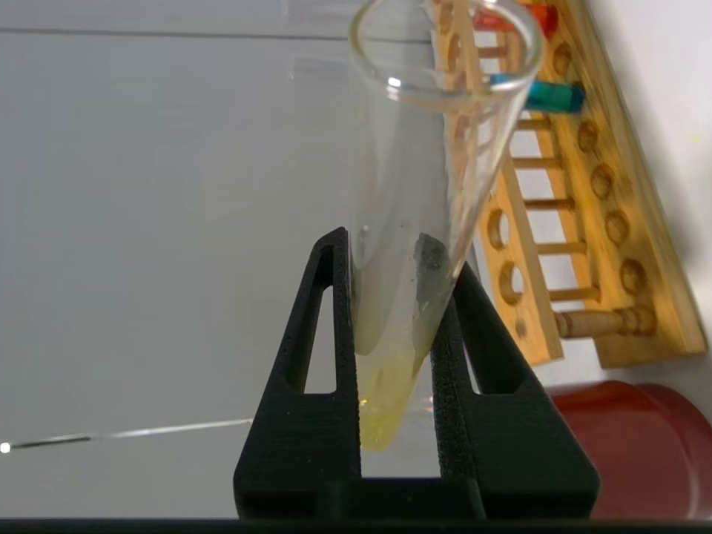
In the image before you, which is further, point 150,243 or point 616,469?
point 150,243

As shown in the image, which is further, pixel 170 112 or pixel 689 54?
pixel 170 112

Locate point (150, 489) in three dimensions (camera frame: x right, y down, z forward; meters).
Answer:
(-0.165, 0.179, 0.378)

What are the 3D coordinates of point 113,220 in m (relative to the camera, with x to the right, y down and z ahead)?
(-0.227, -0.043, 0.440)

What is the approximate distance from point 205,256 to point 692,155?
14.68 inches

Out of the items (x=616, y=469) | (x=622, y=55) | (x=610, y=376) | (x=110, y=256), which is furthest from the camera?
(x=110, y=256)

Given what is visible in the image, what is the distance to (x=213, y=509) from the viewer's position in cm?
37.8

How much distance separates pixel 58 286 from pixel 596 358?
0.43 metres

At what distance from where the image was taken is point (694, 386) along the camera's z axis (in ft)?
0.81

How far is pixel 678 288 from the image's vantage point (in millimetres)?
246

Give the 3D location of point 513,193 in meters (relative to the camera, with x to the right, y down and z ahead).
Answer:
(0.080, -0.037, 0.246)

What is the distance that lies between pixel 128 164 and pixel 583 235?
405mm

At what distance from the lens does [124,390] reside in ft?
1.31

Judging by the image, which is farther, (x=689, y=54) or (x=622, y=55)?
(x=622, y=55)

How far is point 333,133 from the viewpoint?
1.647 ft

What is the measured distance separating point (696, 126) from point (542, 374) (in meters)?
0.21

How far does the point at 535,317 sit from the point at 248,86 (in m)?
0.40

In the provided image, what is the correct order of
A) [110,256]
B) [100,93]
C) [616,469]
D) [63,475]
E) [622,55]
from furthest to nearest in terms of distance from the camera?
[100,93]
[110,256]
[63,475]
[622,55]
[616,469]

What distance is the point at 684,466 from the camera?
22.6 centimetres

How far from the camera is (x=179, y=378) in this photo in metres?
0.41

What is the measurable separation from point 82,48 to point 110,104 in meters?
0.07

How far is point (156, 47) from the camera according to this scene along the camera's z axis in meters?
0.50

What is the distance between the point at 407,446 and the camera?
40.1 centimetres
